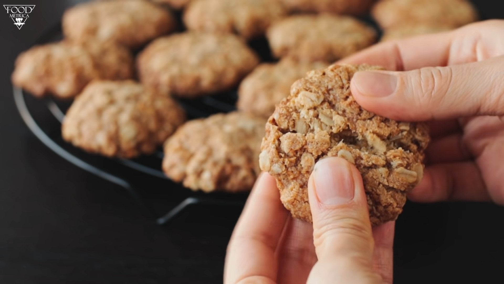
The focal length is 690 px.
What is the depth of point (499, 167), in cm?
30.1
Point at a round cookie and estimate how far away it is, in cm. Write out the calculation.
Pixel: (344, 137)
Edges: (271, 116), (421, 175)
Apparent size = sqrt((421 - 271)**2 + (175 - 116)**2) = 161 px
Actual size ~ 5.8 cm
Distance from the camera = focal length * actual size / apparent size = 690 * 5.8 / 161 = 24.9 cm
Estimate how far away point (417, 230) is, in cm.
34.5
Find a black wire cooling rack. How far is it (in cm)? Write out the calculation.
Pixel: (128, 170)
Edges: (17, 107), (247, 194)
Apparent size = sqrt((247 - 17)**2 + (194 - 107)**2) = 246 px
Actual size ~ 13.3 cm
Distance from the camera = focal length * actual size / apparent size = 690 * 13.3 / 246 = 37.3 cm
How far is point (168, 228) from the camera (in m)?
0.348
